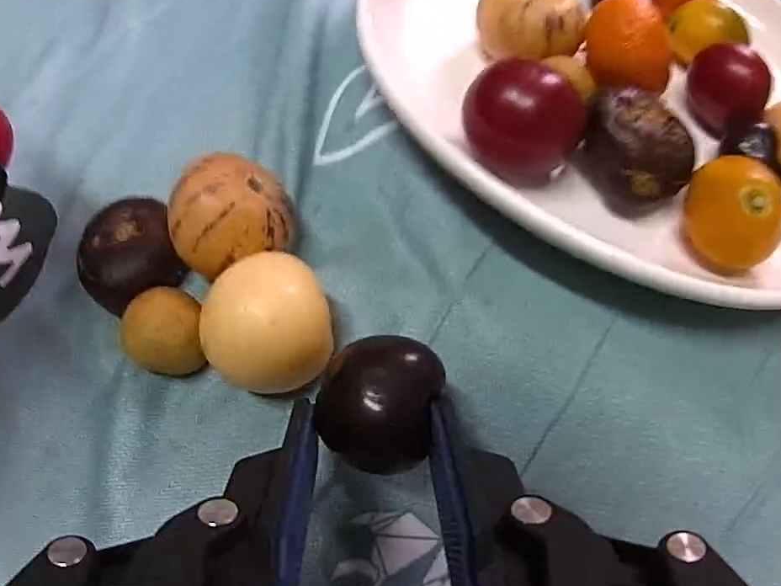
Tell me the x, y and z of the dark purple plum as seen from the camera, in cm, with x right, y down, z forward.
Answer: (0.1, 2.4, 11.5)
